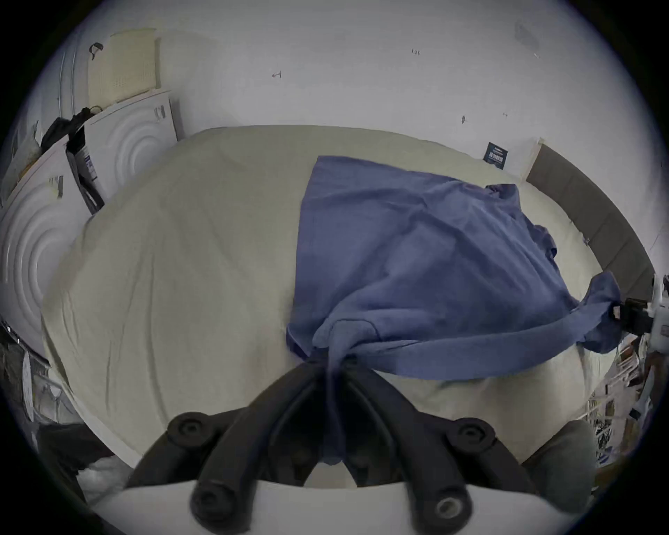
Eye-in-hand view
What depth would a depth sensor at the camera report for point (453, 201)? Point (453, 201) sits about 0.321 m away.
Seen from the camera, which is farther off, point (435, 295) or point (441, 165)? Point (441, 165) sits farther back.
I want to know how far point (477, 222) is from point (453, 201). Around 0.064 m, point to point.
What's the camera depth reading for point (393, 275)? The camera is 0.208 m from point (393, 275).
How far back from the lens is point (449, 182)? Maybe 0.377 m.
Depth estimate for point (477, 222), please. Maybe 0.286 m.
Can you tell how far point (218, 194) is from the camera? About 0.311 m from the camera.
